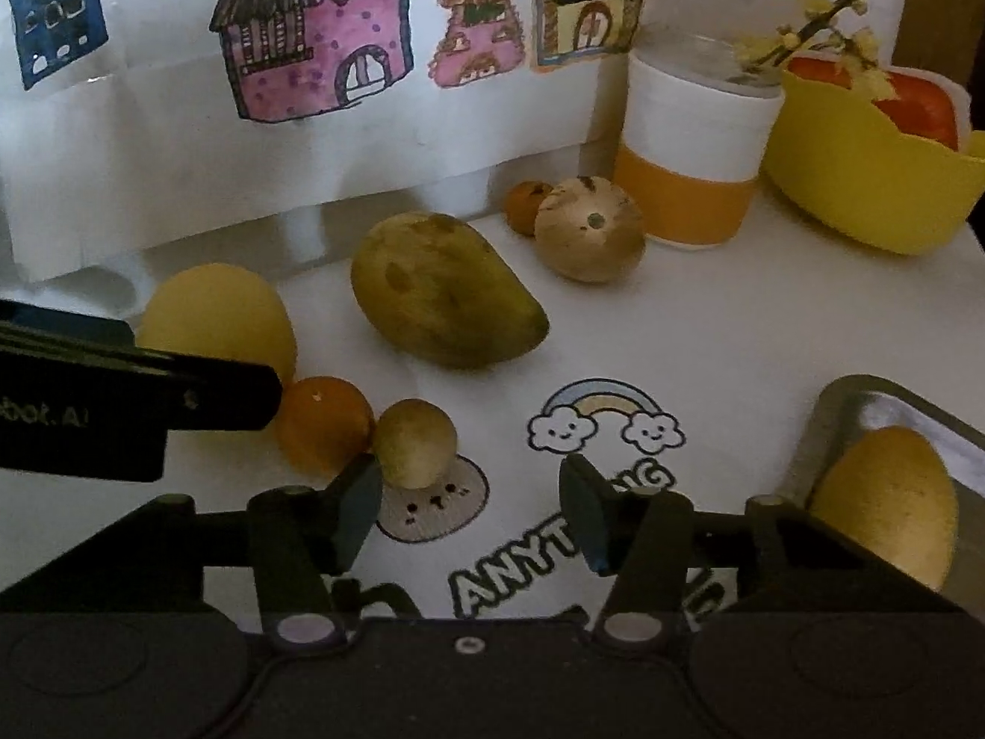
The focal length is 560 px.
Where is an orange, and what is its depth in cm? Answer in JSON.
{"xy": [324, 416], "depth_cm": 16.5}
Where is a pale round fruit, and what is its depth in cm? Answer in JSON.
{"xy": [216, 308], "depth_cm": 16.1}
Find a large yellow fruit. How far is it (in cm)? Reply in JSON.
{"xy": [889, 494], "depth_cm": 11.7}
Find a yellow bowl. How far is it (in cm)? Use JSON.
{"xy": [893, 190], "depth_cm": 24.3}
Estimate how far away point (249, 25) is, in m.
0.170
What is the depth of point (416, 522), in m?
0.165
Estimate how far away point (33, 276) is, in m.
0.160
